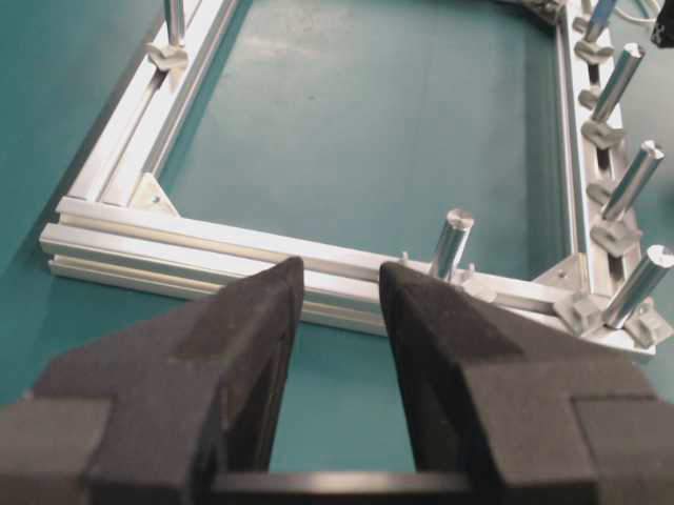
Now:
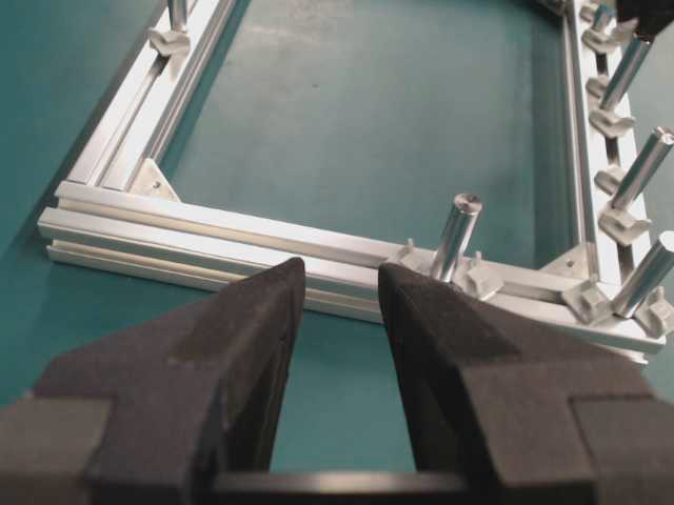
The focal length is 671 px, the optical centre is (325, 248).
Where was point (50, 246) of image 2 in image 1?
[51, 261]
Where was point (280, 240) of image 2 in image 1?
[280, 255]
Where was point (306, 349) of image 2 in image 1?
[304, 361]
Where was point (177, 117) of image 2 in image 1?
[176, 131]
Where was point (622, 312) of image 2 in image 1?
[613, 323]
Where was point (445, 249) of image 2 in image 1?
[439, 263]
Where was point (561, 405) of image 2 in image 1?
on the gripper
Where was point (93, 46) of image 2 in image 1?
[92, 60]
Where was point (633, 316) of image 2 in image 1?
[623, 326]
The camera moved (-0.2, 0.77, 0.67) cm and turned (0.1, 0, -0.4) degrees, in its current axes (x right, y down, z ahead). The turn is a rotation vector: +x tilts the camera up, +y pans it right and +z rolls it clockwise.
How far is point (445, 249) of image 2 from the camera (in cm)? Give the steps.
In image 1: (439, 263)
Lens distortion: small
Corrected for the turn = (439, 263) rotated by (-0.1, 0, 0.4) degrees = (439, 265)
Disparity in y = 265 - 249 = 16 px
Pixels from centre = 265 - 248 = 17 px
Depth = (focal length * move down - pixels from centre * move ahead) / disparity = (671 * 0.77 - 17 * 0.67) / 16 = (516.67 - 11.39) / 16 = 505.28 / 16 = 31.6 cm
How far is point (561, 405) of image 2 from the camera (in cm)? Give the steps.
In image 1: it moves with the camera, so can't triangulate
Estimated depth ≈ 7.1 cm
